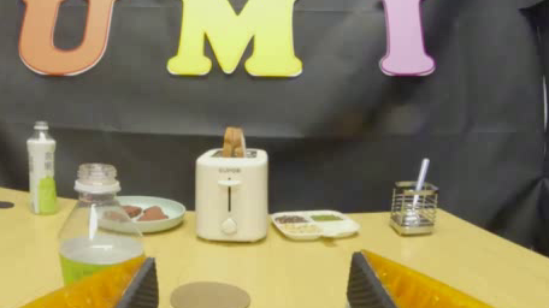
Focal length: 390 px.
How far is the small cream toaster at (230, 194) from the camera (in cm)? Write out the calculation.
True size: about 12.2 cm
Edges: (195, 194), (266, 194)
Size in pixels = 266 - 195 = 71 px
Distance from the camera = focal length * true size / size in pixels = 390 * 12.2 / 71 = 67.0 cm
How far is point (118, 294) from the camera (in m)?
0.11
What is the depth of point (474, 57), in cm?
93.5
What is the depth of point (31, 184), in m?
0.67
